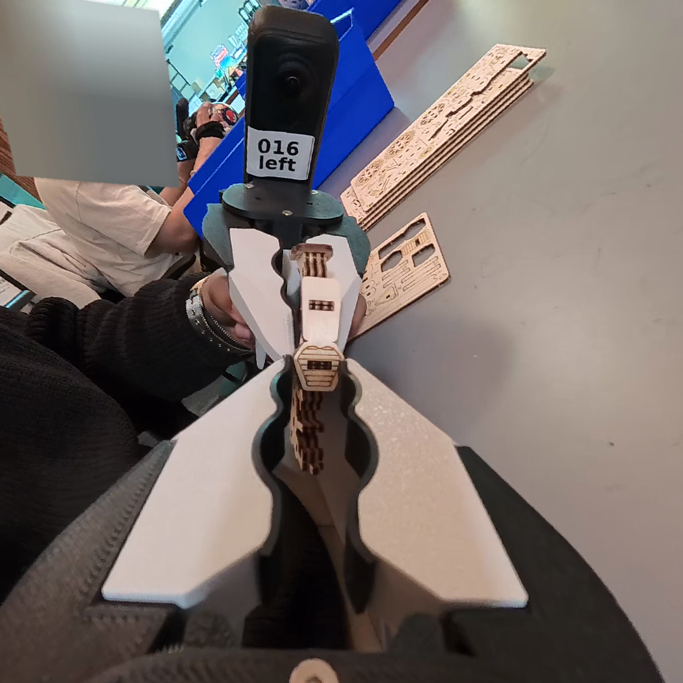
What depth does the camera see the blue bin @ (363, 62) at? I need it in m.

0.516m

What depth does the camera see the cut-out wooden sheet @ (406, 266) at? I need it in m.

0.308m

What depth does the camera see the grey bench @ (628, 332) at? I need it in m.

0.174m

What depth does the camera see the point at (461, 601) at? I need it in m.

0.059m

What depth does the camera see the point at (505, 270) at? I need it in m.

0.242m

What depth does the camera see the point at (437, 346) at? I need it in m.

0.240m

